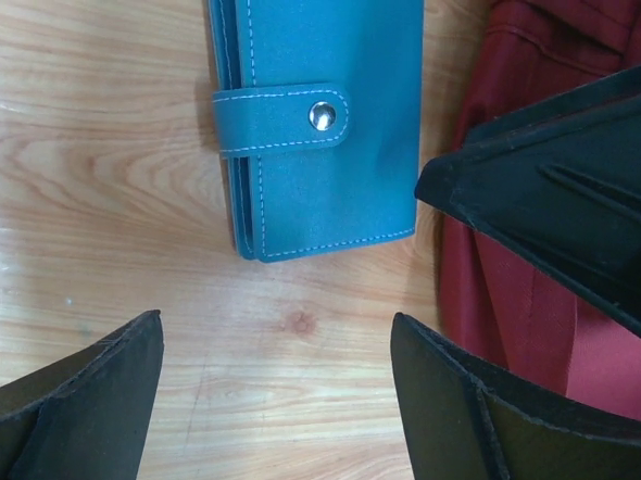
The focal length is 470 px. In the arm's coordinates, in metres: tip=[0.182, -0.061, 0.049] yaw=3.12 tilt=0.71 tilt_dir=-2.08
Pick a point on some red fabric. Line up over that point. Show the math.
Red fabric: pixel (561, 42)
Where the gripper would land: (233, 279)
Error right in the image ≈ 0.126 m
Error up in the image ≈ 0.094 m
Image right, in the arm's axes = (cos(yaw), sin(yaw)) = (cos(3.12), sin(3.12)) = (-1.000, 0.022)
Image up, in the arm's axes = (-sin(yaw), cos(yaw)) = (-0.022, -1.000)
Move = error right × image right + error up × image up = 0.126 × (-1.000, 0.022) + 0.094 × (-0.022, -1.000) = (-0.128, -0.091) m
Target = tip + move = (0.182, -0.061) + (-0.128, -0.091) = (0.054, -0.152) m
Length of the move = √((-0.128)² + (-0.091)²) = 0.157 m
Lined up to begin with (within 0.02 m)? 0.157 ≥ 0.02, so no
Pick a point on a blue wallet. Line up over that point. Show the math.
Blue wallet: pixel (317, 100)
Where the gripper would land: (233, 279)
Error right in the image ≈ 0.023 m
Error up in the image ≈ 0.068 m
Image right, in the arm's axes = (cos(yaw), sin(yaw)) = (cos(3.12), sin(3.12)) = (-1.000, 0.022)
Image up, in the arm's axes = (-sin(yaw), cos(yaw)) = (-0.022, -1.000)
Move = error right × image right + error up × image up = 0.023 × (-1.000, 0.022) + 0.068 × (-0.022, -1.000) = (-0.024, -0.067) m
Target = tip + move = (0.182, -0.061) + (-0.024, -0.067) = (0.158, -0.128) m
Length of the move = √((-0.024)² + (-0.067)²) = 0.071 m
Lined up to begin with (within 0.02 m)? 0.071 ≥ 0.02, so no
